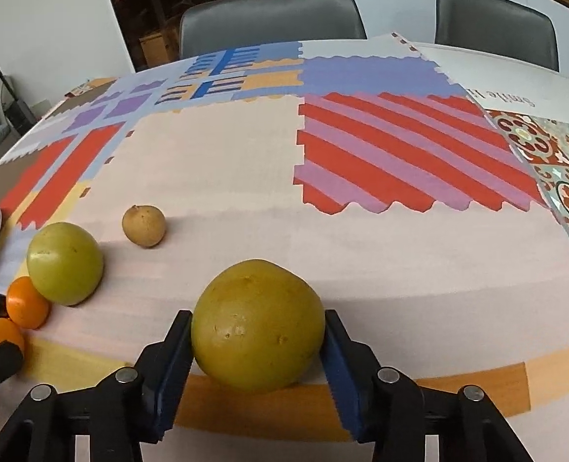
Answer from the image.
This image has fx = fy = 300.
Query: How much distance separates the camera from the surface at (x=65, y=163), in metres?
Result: 0.279 m
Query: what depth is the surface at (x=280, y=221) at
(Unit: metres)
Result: 0.177 m
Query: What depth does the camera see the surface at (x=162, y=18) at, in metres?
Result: 0.969 m
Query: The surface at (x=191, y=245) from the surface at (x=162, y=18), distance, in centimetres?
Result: 128.2 cm
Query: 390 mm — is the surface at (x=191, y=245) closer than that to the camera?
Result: yes
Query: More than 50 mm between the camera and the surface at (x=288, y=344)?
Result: yes
